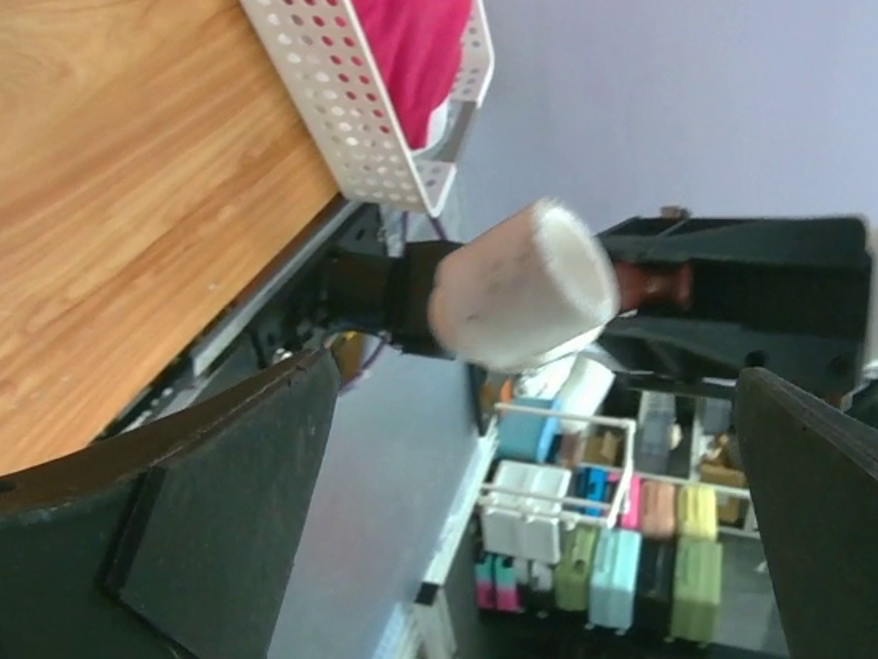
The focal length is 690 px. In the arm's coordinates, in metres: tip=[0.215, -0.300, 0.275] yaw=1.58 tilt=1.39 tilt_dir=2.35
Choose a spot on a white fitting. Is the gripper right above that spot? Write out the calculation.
White fitting: pixel (523, 303)
Going straight down, the gripper lands: left of the picture
Offset right in the picture ~ 0.009 m
Offset up in the picture ~ 0.013 m
Picture right, in the arm's axes = (cos(yaw), sin(yaw)) = (cos(1.58), sin(1.58)) = (-0.009, 1.000)
Picture up, in the arm's axes = (-sin(yaw), cos(yaw)) = (-1.000, -0.009)
Move = offset right * picture right + offset up * picture up = 0.009 * (-0.009, 1.000) + 0.013 * (-1.000, -0.009) = (-0.013, 0.009) m
Goal = tip + move = (0.215, -0.300) + (-0.013, 0.009) = (0.202, -0.291) m
Length of the move = sqrt((-0.013)**2 + 0.009**2) = 0.016 m
Lined up (within 0.02 m)? 0.016 < 0.02, so yes
